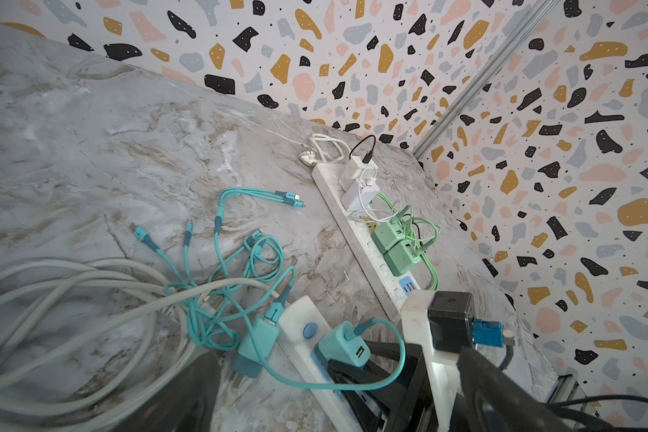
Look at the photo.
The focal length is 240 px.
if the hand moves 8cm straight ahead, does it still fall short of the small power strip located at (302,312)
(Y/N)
Y
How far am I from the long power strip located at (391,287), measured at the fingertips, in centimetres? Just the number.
30.5
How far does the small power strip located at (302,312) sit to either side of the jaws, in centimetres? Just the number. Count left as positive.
4.4
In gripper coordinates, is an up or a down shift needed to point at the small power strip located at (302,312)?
down
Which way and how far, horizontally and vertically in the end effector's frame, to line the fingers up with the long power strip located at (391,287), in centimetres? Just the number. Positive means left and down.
-8.2, 16.8
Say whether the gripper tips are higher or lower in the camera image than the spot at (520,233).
lower
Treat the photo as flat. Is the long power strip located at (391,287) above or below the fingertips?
above
